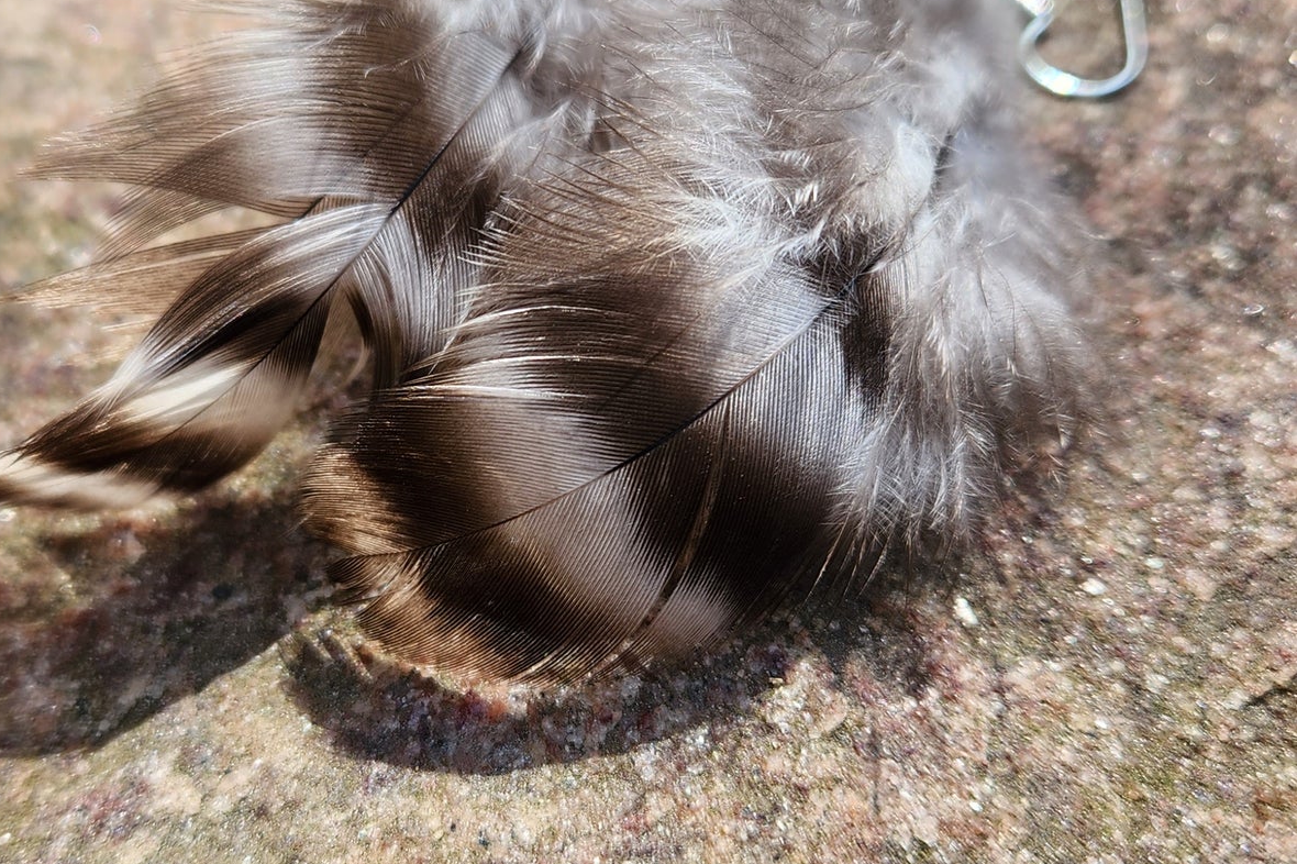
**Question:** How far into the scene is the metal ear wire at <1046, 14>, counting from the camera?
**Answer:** roughly 16.7 cm

